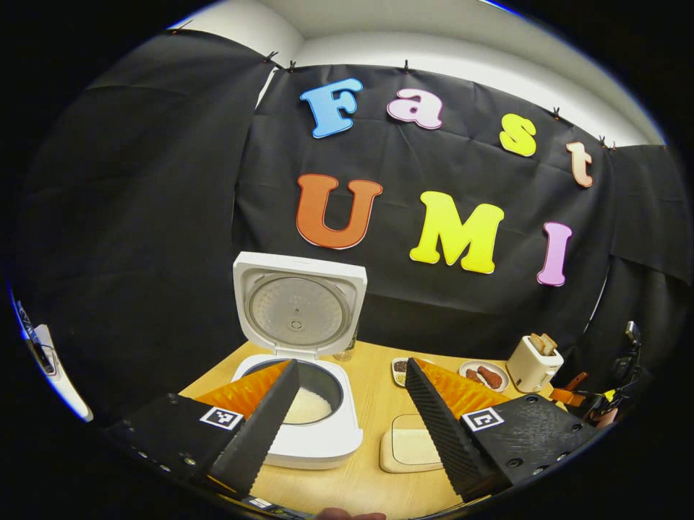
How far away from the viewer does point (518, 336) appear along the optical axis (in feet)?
2.271

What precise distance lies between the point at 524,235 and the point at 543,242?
0.320 feet

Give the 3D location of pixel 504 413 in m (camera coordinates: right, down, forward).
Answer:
(0.060, 0.069, 0.055)

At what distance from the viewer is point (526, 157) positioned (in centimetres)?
63.3

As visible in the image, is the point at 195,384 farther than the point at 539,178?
No

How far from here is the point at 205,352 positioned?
0.751 metres

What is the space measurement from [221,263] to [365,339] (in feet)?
2.143

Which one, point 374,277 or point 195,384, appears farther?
point 374,277

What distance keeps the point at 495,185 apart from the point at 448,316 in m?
0.594

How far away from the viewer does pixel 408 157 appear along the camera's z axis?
736mm

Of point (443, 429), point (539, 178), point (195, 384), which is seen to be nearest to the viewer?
point (443, 429)

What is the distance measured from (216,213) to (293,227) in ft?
1.005

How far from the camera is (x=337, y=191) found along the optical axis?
2.579 feet

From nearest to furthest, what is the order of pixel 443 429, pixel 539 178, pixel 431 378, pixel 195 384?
pixel 443 429, pixel 431 378, pixel 195 384, pixel 539 178

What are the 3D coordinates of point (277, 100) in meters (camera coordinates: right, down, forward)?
(-0.323, -0.800, 0.751)

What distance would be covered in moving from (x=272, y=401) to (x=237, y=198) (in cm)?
91.4

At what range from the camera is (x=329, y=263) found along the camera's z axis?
0.392 metres

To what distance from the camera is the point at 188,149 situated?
56.3cm

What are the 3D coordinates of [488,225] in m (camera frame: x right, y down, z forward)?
(0.510, -0.144, 0.717)

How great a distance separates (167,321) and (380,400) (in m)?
0.747

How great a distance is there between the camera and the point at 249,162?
2.637ft

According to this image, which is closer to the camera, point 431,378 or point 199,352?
point 431,378

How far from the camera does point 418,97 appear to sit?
685mm
